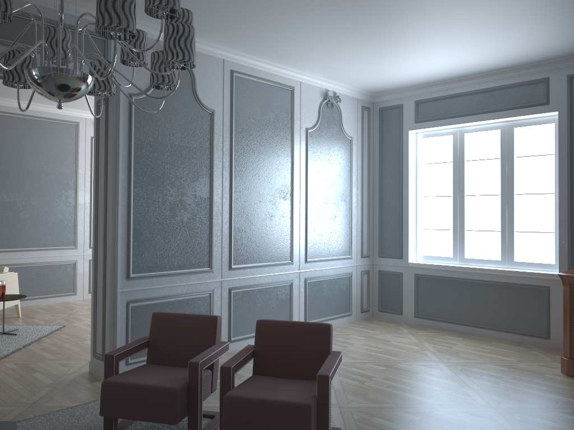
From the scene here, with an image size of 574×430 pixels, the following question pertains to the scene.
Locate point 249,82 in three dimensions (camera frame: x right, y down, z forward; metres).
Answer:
(-0.36, -1.18, 4.72)

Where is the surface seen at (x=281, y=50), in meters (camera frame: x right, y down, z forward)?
(-0.05, -1.42, 4.50)

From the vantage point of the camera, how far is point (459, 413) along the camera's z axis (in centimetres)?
314

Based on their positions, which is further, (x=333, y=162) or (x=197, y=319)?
(x=333, y=162)

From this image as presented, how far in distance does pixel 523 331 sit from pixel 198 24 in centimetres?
415

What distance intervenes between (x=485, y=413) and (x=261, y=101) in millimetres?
3247

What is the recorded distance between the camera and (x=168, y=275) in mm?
4067

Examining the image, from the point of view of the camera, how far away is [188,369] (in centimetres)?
263

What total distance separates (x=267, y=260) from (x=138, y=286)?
139 centimetres

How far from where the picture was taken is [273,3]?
3518 millimetres

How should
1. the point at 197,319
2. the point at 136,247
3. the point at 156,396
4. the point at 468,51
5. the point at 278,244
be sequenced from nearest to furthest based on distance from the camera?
the point at 156,396 → the point at 197,319 → the point at 136,247 → the point at 468,51 → the point at 278,244

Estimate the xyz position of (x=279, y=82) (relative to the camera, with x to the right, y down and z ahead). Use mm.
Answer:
(-76, -1255, 5013)

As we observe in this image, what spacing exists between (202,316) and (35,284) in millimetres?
4732

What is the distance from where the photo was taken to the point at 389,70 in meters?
5.10

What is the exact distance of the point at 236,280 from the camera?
459 centimetres

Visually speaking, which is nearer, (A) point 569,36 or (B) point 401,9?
(B) point 401,9

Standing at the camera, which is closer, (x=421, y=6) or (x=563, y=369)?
(x=421, y=6)

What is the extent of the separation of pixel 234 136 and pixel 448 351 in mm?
2798

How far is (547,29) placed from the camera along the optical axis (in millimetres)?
3961

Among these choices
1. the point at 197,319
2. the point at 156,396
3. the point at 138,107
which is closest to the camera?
the point at 138,107

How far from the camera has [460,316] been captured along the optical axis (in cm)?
536

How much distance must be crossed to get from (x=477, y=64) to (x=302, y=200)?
2195mm

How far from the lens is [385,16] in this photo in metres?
3.73
